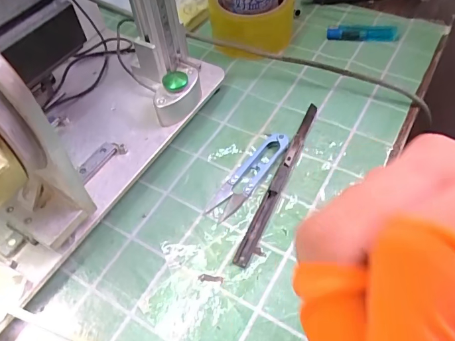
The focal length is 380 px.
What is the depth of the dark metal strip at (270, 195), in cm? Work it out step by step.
Endpoints: (317, 108), (238, 267)
Real span ≈ 15.5 cm
Span in pixels = sqrt((317 - 238)^2 + (267 - 108)^2) = 178 px
Depth = focal length * real span / span in pixels = 380 * 15.5 / 178 = 33.1 cm
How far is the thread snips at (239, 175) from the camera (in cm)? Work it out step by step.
Endpoints: (288, 137), (218, 222)
Real span ≈ 9.6 cm
Span in pixels = sqrt((288 - 218)^2 + (222 - 137)^2) = 110 px
Depth = focal length * real span / span in pixels = 380 * 9.6 / 110 = 33.2 cm
